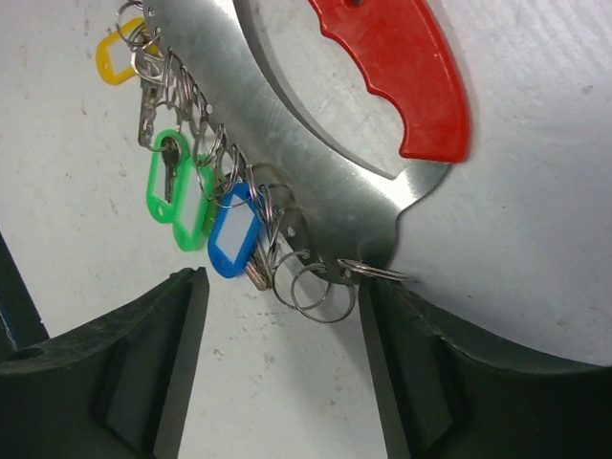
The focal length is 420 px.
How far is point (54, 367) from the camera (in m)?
0.062
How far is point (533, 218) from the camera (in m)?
0.119
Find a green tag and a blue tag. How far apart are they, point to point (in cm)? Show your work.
Green tag: at (191, 203), depth ≈ 19.4 cm
Blue tag: at (236, 229), depth ≈ 17.7 cm
Difference in the image plane ≈ 2.6 cm
Depth difference = 19.4 − 17.7 = 1.7 cm
Distance = √(difference in the image plane² + depth difference²) = √(2.6² + 1.7²) = 3.1 cm
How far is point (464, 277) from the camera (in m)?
0.133
